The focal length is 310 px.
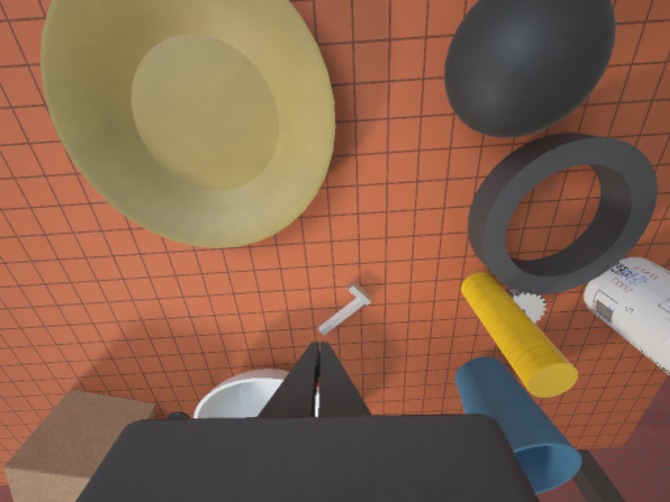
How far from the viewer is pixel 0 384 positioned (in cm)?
27.9

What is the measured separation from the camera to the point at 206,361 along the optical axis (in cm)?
27.2

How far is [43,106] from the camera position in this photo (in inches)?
6.97

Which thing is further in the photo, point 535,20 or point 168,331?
point 168,331

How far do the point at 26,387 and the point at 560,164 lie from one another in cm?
45.8

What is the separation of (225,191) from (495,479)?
0.189 metres

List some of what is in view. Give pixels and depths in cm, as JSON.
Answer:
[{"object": "ball", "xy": [526, 62], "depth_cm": 11.8}, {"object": "plate", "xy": [191, 111], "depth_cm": 17.7}, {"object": "cylinder", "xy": [518, 337], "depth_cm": 17.7}, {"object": "cup", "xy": [518, 422], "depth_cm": 21.5}, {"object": "hex key", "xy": [348, 309], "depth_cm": 24.0}, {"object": "box", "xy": [71, 446], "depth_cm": 24.6}]

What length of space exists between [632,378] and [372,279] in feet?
0.929

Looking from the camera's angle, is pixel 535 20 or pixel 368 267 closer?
pixel 535 20

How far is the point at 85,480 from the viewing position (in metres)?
0.233

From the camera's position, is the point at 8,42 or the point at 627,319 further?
the point at 627,319

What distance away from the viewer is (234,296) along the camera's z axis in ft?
0.790

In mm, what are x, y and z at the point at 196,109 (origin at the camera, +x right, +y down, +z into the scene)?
(-79, -81, 176)

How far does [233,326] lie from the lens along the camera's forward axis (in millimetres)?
254

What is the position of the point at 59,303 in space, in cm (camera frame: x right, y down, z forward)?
(-21.5, 4.1, 24.0)

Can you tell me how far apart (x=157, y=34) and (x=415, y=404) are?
0.347 metres

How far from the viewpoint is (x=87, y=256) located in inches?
8.73

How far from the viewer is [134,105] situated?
174 mm
